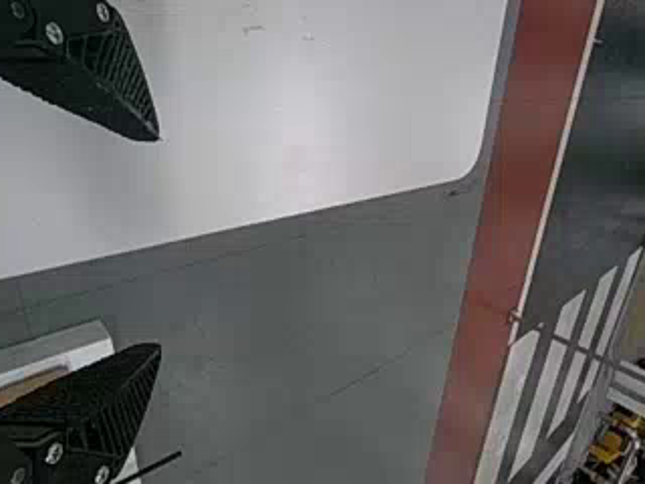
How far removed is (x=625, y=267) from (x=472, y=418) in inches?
125.77

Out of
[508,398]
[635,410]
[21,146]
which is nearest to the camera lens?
[21,146]

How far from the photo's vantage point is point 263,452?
68.88 inches

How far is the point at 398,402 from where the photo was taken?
2.379m

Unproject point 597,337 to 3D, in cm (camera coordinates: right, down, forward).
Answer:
(331.7, 115.6, 519.1)

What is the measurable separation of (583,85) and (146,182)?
3060 mm

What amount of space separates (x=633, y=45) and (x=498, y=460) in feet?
11.653

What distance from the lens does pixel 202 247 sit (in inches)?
48.16

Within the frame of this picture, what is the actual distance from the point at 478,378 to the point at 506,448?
1.517m

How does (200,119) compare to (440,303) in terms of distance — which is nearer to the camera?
(200,119)

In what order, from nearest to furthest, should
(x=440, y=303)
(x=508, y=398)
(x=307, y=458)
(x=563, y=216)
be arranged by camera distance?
1. (x=307, y=458)
2. (x=440, y=303)
3. (x=563, y=216)
4. (x=508, y=398)

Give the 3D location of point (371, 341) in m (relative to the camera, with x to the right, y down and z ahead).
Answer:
(0.226, 0.456, 1.999)

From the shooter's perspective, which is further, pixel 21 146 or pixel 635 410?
pixel 635 410

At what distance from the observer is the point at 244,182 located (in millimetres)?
326

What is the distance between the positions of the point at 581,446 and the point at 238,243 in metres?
7.448

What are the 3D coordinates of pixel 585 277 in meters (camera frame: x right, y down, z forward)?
(2.467, 0.332, 4.042)

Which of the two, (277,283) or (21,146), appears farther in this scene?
(277,283)

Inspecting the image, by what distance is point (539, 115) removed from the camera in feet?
7.725

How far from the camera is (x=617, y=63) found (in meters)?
2.891

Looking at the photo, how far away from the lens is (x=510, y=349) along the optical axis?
3.249 m

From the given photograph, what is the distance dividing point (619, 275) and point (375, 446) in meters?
4.150

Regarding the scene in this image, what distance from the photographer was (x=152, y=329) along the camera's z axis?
4.005 feet

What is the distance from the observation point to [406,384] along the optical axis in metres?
2.364
